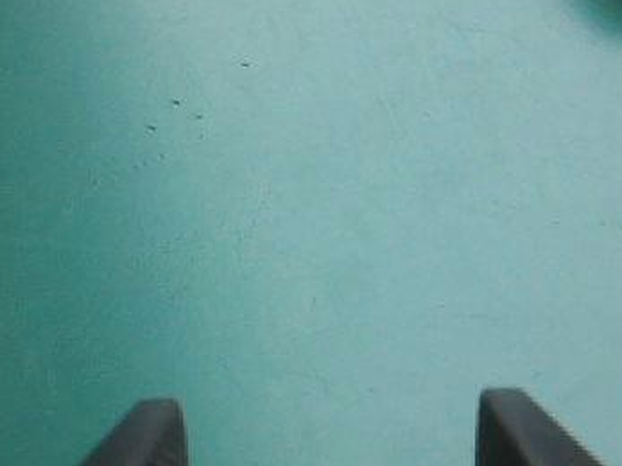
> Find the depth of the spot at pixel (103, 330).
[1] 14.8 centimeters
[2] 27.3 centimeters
[2]
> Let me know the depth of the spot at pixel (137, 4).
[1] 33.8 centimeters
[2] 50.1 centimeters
[1]
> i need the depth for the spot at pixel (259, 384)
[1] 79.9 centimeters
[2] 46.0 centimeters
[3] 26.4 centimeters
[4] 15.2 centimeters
[3]
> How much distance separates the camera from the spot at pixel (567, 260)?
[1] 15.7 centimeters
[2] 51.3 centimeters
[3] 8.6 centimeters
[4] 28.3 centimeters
[4]
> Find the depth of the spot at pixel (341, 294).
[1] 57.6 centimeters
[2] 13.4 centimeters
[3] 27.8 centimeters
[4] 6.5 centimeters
[3]
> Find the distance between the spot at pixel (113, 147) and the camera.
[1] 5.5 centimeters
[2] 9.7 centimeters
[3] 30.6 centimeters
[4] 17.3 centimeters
[3]
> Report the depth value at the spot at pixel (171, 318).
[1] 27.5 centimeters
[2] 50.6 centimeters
[1]
